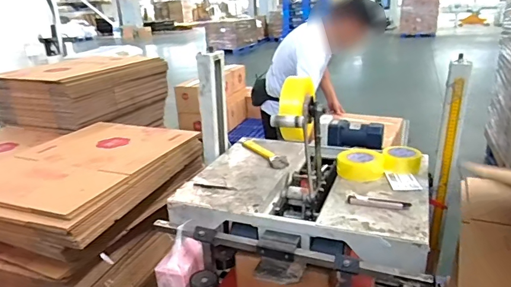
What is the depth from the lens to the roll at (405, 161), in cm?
120.5
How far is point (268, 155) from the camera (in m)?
1.366
